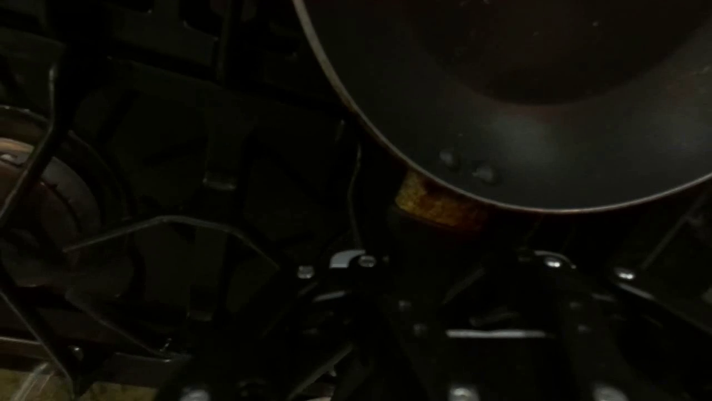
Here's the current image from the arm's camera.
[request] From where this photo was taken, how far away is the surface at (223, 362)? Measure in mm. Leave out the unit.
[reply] 85
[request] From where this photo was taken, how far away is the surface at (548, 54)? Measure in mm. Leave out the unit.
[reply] 171
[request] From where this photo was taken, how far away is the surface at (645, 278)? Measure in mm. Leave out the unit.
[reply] 116
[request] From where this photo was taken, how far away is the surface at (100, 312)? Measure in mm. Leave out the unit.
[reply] 231
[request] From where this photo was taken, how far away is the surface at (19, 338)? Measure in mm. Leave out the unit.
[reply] 277
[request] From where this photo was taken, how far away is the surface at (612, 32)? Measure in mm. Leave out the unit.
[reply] 166
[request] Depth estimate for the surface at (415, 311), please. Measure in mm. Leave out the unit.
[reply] 95
